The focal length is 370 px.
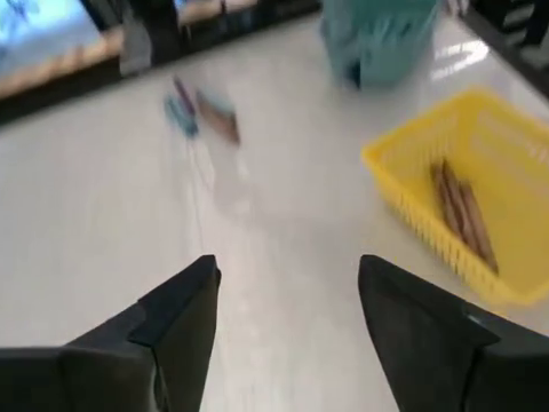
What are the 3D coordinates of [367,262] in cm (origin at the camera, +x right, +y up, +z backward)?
(2.5, -1.5, -10.2)

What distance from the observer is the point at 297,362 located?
262 millimetres

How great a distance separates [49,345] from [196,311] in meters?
0.31

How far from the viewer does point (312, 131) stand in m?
0.41

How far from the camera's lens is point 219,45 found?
1.855 ft

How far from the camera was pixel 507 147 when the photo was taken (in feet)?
0.99

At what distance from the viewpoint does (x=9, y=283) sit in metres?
0.37

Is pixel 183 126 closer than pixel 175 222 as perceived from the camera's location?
No

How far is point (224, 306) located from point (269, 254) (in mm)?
58

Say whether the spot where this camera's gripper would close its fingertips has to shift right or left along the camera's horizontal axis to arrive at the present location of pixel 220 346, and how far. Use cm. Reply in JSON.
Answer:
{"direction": "left", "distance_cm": 4.6}

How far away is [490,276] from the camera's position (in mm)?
226

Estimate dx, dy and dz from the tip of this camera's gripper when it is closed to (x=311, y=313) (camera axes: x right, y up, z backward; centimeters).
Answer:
(2.4, -6.1, -17.3)

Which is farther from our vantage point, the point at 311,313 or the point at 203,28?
the point at 203,28

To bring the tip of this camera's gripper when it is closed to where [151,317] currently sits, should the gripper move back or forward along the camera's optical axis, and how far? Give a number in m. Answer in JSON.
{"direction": "back", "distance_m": 0.042}

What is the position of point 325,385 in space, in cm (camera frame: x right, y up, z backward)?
(3.4, -12.0, -24.9)

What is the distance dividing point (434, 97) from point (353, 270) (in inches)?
8.78

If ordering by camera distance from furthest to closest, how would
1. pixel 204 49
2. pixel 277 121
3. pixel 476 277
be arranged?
pixel 204 49
pixel 277 121
pixel 476 277

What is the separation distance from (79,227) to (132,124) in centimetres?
17.2

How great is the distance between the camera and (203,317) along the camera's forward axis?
85 millimetres

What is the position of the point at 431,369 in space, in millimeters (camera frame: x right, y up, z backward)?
(30, -31, -71)

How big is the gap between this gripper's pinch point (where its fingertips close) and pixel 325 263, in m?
0.20

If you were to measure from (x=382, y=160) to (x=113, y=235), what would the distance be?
0.27 metres

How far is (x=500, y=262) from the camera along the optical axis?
10.79 inches

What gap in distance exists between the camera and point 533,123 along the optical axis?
278 millimetres

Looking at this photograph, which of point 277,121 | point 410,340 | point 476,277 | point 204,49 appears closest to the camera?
point 410,340

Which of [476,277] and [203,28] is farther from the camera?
[203,28]

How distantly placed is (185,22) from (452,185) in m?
0.47
